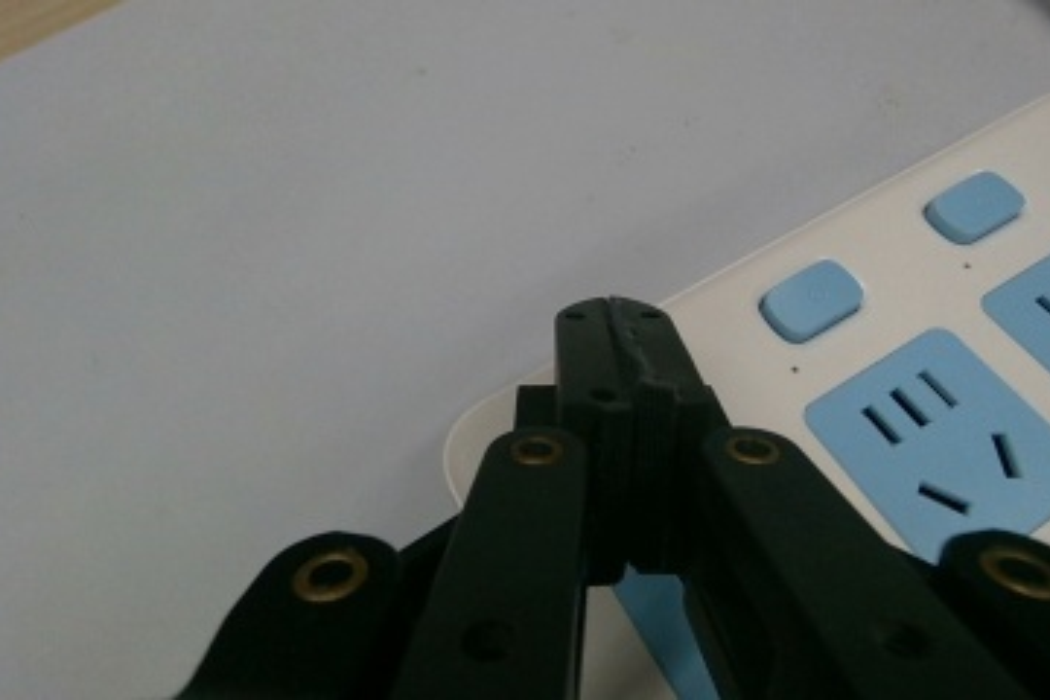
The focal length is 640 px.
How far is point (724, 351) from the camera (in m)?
0.115
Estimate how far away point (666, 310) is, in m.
0.119
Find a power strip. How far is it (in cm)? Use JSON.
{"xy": [943, 336], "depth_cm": 11.3}
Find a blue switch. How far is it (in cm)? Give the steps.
Pixel: (815, 298)
Edge pixels: (795, 274), (828, 329)
Apparent size = sqrt((828 - 795)**2 + (329 - 274)**2) = 64 px
Actual size ~ 1.2 cm
Depth = focal length * actual size / apparent size = 640 * 1.2 / 64 = 12.0 cm
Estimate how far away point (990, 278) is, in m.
0.119
